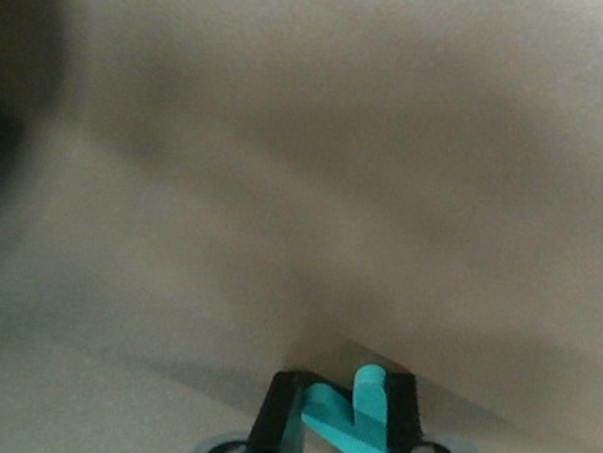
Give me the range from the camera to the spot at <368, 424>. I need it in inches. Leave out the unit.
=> 6.0
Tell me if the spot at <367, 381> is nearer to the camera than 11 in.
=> yep
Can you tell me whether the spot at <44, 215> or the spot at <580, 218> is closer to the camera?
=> spot at <580, 218>
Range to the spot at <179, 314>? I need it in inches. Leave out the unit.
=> 6.3
